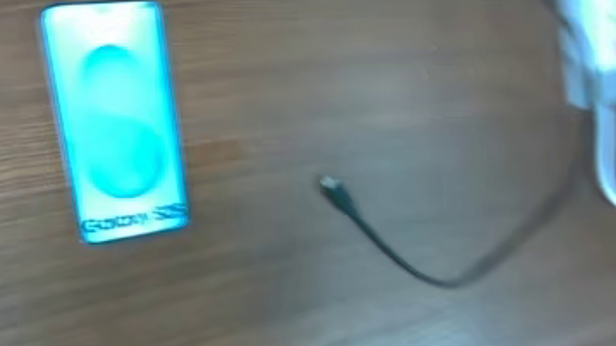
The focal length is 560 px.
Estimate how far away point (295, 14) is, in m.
0.393
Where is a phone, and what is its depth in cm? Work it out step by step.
Pixel: (112, 98)
Opposite edges: (98, 1), (133, 235)
Size in pixels = √((133 − 98)² + (235 − 1)²) = 237 px
Actual size ≈ 14.5 cm
Distance = focal length × actual size / size in pixels = 560 × 14.5 / 237 = 34.3 cm
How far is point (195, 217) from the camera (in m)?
0.382
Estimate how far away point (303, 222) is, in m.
0.415
